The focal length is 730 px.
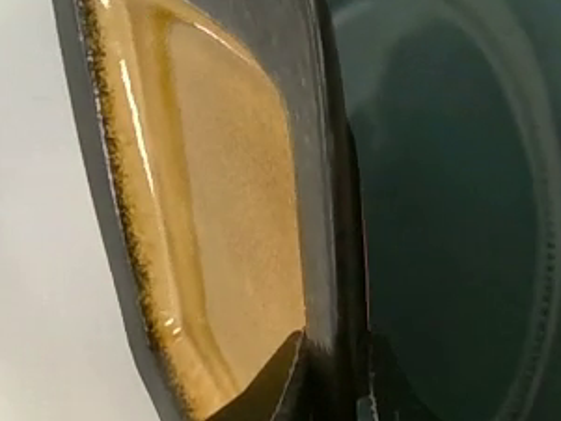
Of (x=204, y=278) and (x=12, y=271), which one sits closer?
(x=204, y=278)

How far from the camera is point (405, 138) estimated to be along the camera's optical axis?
212 millimetres

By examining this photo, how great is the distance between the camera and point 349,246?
0.116 meters

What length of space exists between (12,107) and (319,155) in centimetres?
22.7

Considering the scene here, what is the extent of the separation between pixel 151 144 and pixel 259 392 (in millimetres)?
133

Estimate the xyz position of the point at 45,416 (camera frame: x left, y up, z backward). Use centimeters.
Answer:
(9.2, -8.1, -29.4)

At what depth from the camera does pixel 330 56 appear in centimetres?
11.7

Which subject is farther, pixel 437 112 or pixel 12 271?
pixel 12 271

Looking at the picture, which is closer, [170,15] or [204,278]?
[170,15]

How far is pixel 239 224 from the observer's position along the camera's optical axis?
0.646ft

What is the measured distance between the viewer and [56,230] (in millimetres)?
338

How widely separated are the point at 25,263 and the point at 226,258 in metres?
0.150

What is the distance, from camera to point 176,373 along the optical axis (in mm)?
243

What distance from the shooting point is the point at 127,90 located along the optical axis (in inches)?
8.86

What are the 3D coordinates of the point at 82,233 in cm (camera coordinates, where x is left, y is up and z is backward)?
(8.8, -1.1, -34.1)

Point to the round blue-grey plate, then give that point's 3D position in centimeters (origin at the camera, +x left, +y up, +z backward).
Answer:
[500, 183], at (-5.8, 0.7, -18.8)

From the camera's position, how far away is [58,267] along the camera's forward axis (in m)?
0.331
